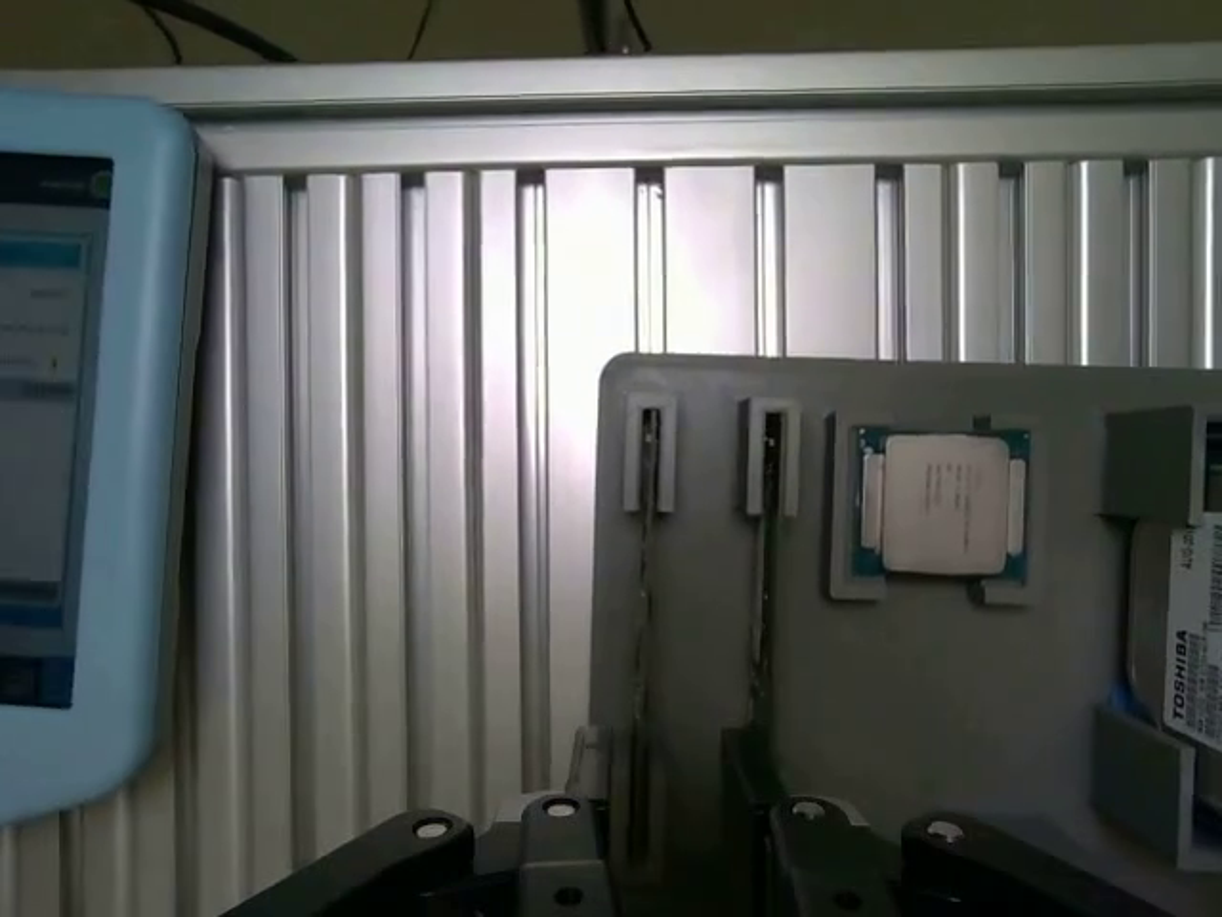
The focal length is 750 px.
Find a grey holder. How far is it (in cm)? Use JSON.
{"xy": [917, 765], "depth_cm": 24.0}
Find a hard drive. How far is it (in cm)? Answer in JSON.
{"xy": [1177, 648], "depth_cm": 21.0}
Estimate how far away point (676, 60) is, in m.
0.248
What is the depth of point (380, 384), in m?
0.252
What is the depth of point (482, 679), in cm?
25.2
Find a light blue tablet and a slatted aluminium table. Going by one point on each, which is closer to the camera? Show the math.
Light blue tablet: at (77, 442), depth ≈ 22.2 cm
Slatted aluminium table: at (421, 478), depth ≈ 25.4 cm
Compare the depths: 22.2 < 25.4
Closer: light blue tablet
